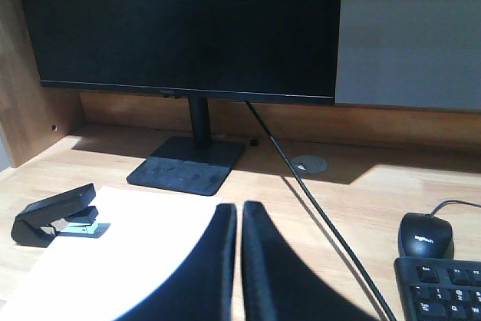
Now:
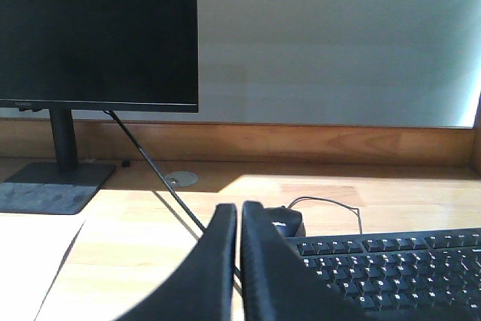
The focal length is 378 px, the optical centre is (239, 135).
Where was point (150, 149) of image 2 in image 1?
[278, 128]
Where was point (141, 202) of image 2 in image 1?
[271, 188]
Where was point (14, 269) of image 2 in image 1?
[164, 249]
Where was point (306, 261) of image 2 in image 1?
[459, 293]
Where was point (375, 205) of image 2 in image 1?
out of view
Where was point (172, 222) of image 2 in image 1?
[303, 215]
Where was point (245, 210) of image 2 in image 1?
on the gripper
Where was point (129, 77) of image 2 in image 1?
[263, 67]
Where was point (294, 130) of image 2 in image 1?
[444, 117]
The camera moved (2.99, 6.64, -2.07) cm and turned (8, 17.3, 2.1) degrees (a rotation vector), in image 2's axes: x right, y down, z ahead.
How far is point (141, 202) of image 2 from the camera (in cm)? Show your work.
Match in image 1: (271, 188)
Lens distortion: small
Corrected for the turn = (271, 188) rotated by (-8, -17.3, -2.1) degrees = (158, 246)
Shift in y = 246 − 202 = 44 px
Pixels from centre = 246 − 135 = 111 px
Depth = (focal length × move down − pixels from centre × move ahead) ÷ shift = (378 × 6.64 − 111 × (-2.07)) ÷ 44 = (2509.92 − (-229.77)) ÷ 44 = 2739.69 ÷ 44 = 62.3 cm
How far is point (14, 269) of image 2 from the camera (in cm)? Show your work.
Match in image 1: (164, 249)
Lens distortion: small
Corrected for the turn = (164, 249) rotated by (-8, -17.3, -2.1) degrees = (31, 333)
Shift in y = 333 − 269 = 64 px
Pixels from centre = 333 − 135 = 198 px
Depth = (focal length × move down − pixels from centre × move ahead) ÷ shift = (378 × 6.64 − 198 × (-2.07)) ÷ 64 = (2509.92 − (-409.86)) ÷ 64 = 2919.78 ÷ 64 = 45.6 cm
